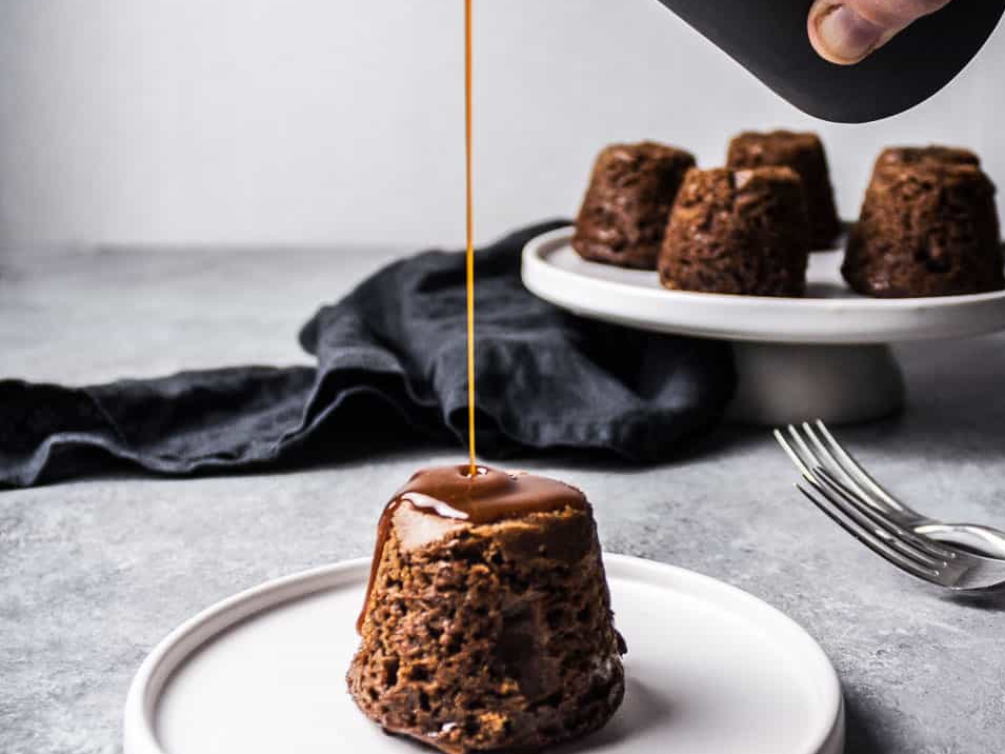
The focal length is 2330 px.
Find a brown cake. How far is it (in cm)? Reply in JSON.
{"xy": [487, 614], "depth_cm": 51.1}
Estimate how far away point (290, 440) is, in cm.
76.4
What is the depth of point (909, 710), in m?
0.552
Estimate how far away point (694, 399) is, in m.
0.789
